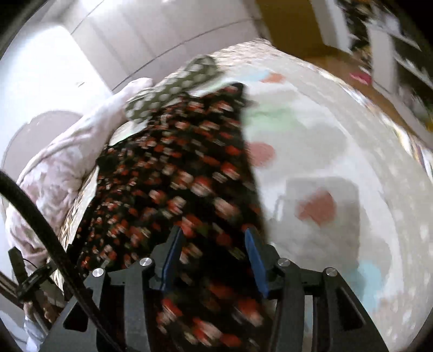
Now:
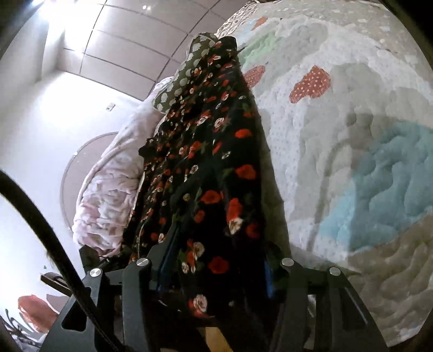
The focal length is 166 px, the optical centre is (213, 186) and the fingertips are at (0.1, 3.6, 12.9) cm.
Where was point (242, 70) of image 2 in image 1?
[246, 135]
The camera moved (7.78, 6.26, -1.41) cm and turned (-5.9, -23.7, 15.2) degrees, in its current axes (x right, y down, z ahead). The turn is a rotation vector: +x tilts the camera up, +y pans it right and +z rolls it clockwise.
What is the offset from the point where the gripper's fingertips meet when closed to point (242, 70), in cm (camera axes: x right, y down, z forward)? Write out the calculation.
Same point in image 1: (246, 135)
Lens distortion: too large to triangulate
Depth by eye ≈ 23.4 cm
Right of the camera ≈ 4.9 cm
Down from the camera ≈ -19.9 cm
Offset = (right, down, depth) - fingertips = (4.9, -19.9, 23.4) - (0.1, 3.6, 12.9) = (4.8, -23.5, 10.5) cm
Would the fingertips close on that exact spot? no
